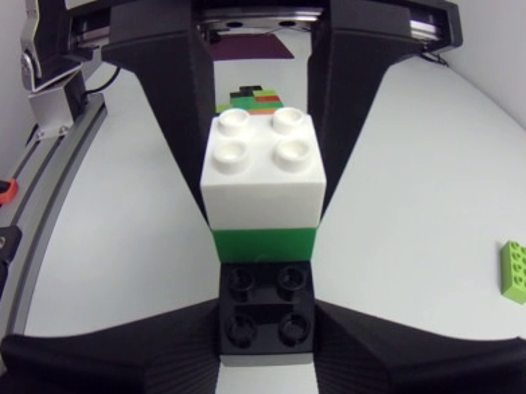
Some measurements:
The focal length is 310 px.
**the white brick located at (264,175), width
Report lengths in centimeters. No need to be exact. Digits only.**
3

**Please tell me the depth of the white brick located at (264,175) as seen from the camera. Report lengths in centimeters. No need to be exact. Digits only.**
7

